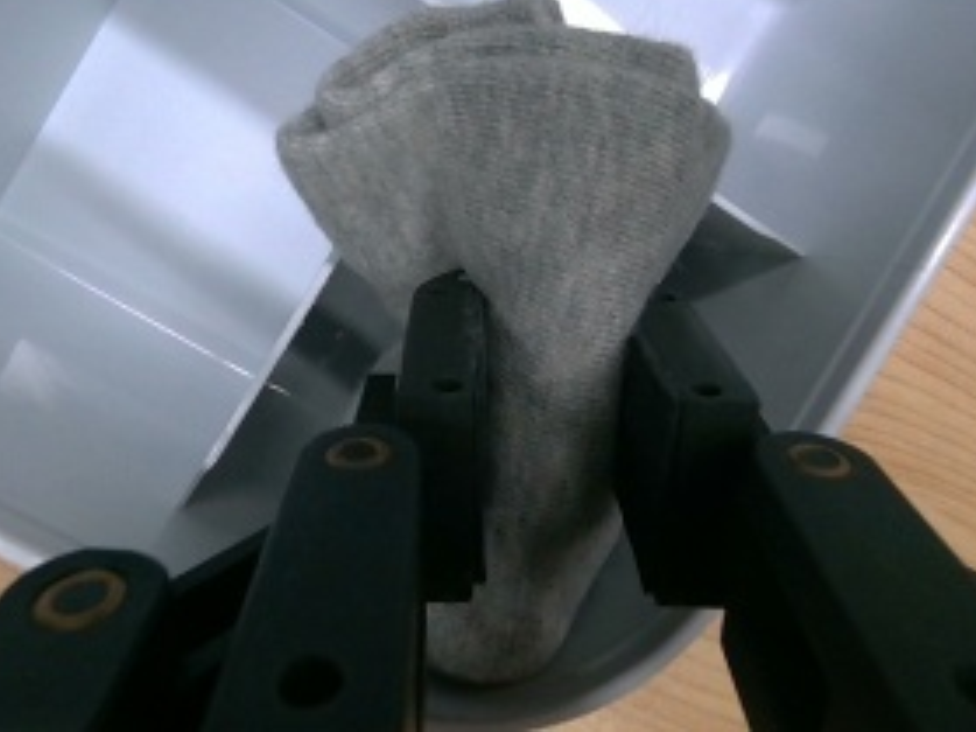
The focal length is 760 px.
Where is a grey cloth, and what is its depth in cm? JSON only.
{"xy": [505, 145], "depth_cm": 8.6}
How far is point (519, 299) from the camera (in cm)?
9.0
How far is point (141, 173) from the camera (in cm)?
14.9
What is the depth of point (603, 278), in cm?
8.8
